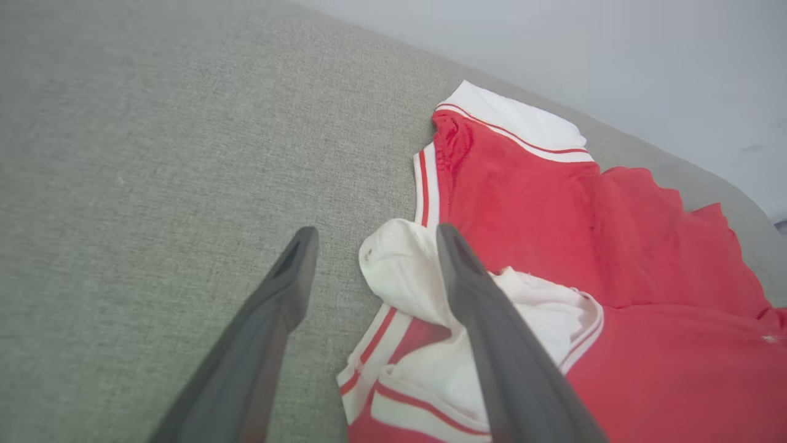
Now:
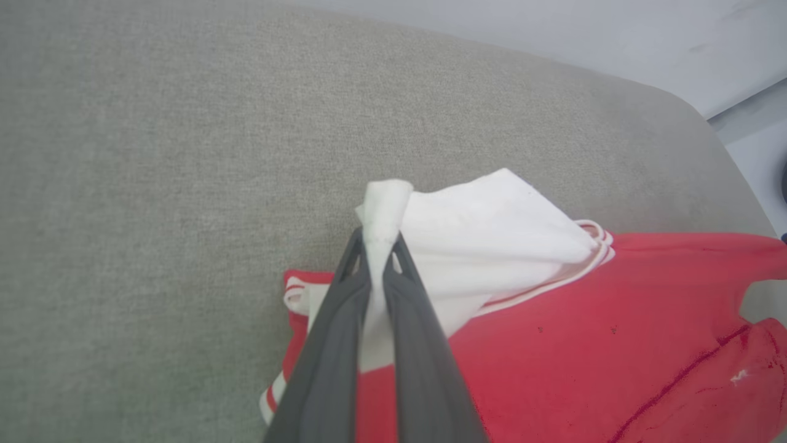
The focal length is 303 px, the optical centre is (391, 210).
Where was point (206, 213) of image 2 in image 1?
[341, 141]
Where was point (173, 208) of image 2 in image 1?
[319, 132]
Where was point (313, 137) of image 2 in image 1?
[420, 117]
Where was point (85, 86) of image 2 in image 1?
[269, 48]
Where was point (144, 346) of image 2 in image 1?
[285, 209]
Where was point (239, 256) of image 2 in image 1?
[360, 174]
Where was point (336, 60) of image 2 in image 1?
[439, 77]
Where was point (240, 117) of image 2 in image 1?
[371, 92]
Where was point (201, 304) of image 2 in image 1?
[330, 196]
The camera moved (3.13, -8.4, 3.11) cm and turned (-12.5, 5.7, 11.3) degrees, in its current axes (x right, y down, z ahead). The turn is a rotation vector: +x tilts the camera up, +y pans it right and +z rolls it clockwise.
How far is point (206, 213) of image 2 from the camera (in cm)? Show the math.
Match in image 1: (341, 141)
Lens distortion: small
Without the rotation = (341, 141) rotated by (12.5, -5.7, -11.3) degrees = (284, 80)
Parallax in y = 80 - 213 = -133 px
Pixels from centre = 80 - 210 = -130 px
Depth = (focal length * move down - pixels from centre * move ahead) / parallax = (303 * (-8.4) - (-130) * 3.11) / (-133) = (-2545.2 - (-404.3)) / (-133) = -2140.9 / (-133) = 16.1 cm
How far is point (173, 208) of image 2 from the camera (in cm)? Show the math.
Match in image 1: (319, 132)
Lens distortion: small
Without the rotation = (319, 132) rotated by (12.5, -5.7, -11.3) degrees = (256, 74)
Parallax in y = 74 - 208 = -134 px
Pixels from centre = 74 - 210 = -136 px
Depth = (focal length * move down - pixels from centre * move ahead) / parallax = (303 * (-8.4) - (-136) * 3.11) / (-134) = (-2545.2 - (-422.96)) / (-134) = -2122.24 / (-134) = 15.8 cm
